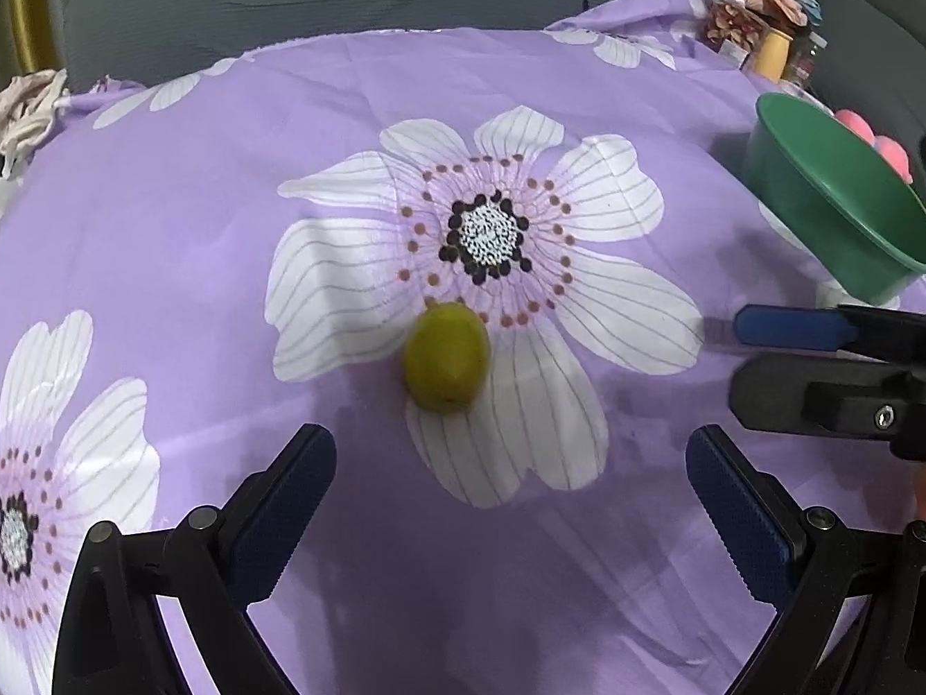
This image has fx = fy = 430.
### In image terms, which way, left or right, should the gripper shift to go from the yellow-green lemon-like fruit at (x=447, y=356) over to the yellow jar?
Right

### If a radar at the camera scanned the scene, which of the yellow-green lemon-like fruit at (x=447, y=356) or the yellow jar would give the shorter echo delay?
The yellow-green lemon-like fruit

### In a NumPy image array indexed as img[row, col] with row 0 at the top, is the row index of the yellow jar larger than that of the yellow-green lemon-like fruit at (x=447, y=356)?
No

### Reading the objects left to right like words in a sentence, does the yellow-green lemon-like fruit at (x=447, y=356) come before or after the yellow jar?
Before

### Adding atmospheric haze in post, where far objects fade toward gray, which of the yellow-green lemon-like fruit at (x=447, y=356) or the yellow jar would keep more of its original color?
The yellow-green lemon-like fruit

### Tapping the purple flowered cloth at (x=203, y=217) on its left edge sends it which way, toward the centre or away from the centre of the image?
Toward the centre

